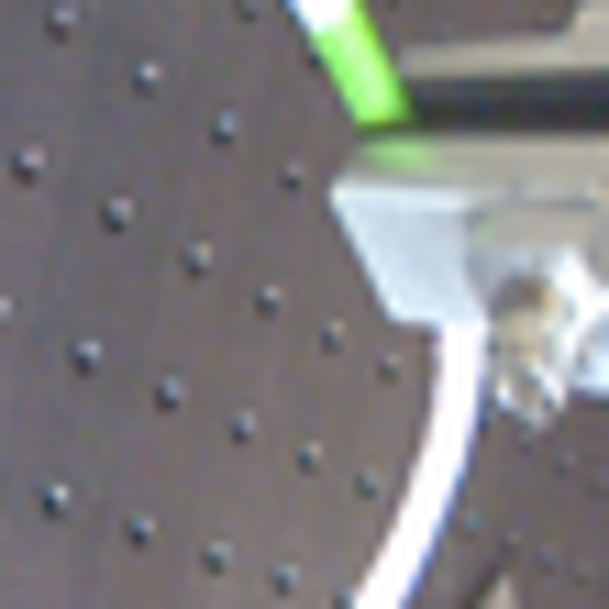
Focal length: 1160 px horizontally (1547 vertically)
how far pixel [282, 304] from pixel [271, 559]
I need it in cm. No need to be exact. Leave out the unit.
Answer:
5
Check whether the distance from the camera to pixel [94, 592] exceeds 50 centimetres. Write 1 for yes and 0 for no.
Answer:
0
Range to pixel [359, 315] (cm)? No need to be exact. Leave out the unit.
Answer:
31
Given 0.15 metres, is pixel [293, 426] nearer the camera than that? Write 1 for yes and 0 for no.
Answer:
0
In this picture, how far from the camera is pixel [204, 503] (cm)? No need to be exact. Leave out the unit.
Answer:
27
